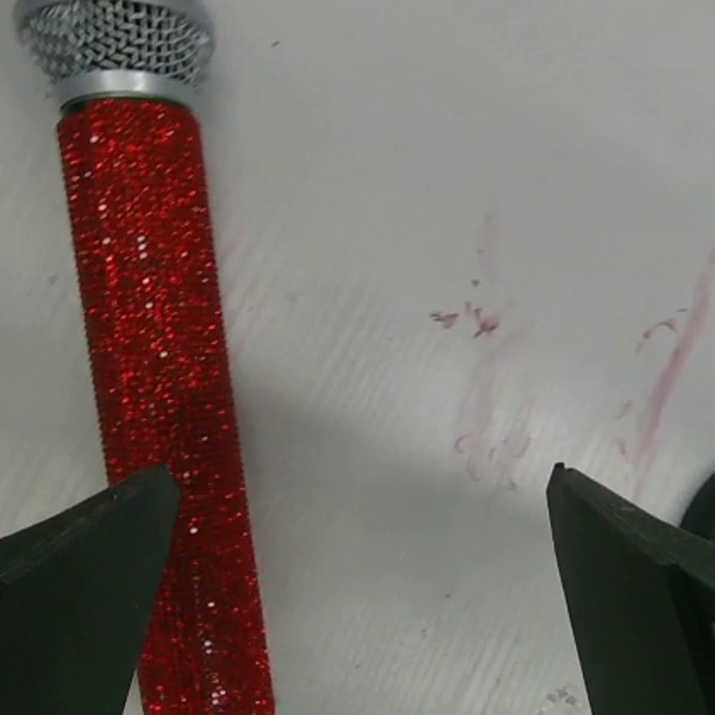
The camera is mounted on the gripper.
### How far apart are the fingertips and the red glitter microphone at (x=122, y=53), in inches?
roughly 4.9 inches

